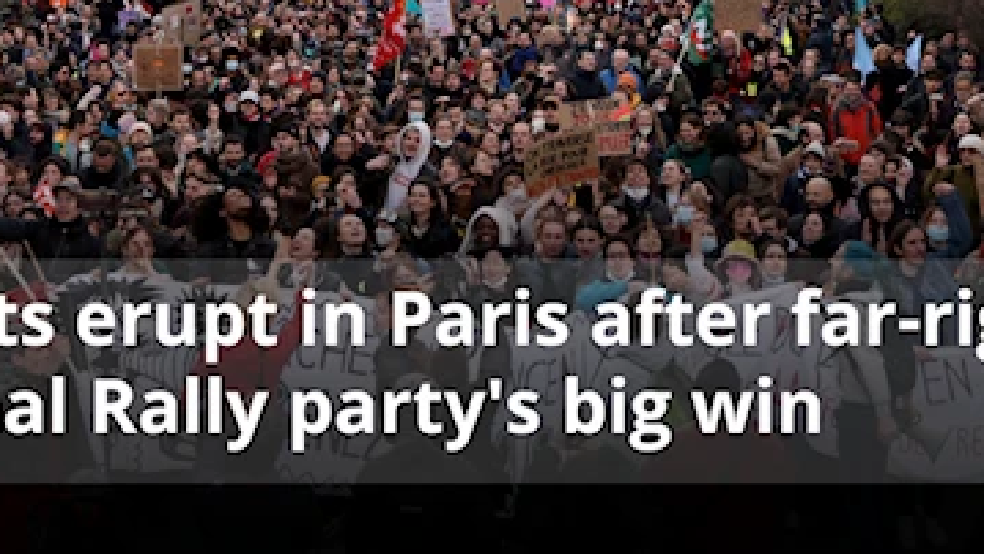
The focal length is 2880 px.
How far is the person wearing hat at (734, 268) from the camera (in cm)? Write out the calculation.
Edges: (737, 239), (737, 297)
Actual size ≈ 21.7 cm
Size in pixels = 297 − 239 = 58 px
Distance = focal length × actual size ÷ size in pixels = 2880 × 21.7 ÷ 58 = 1077.5 cm
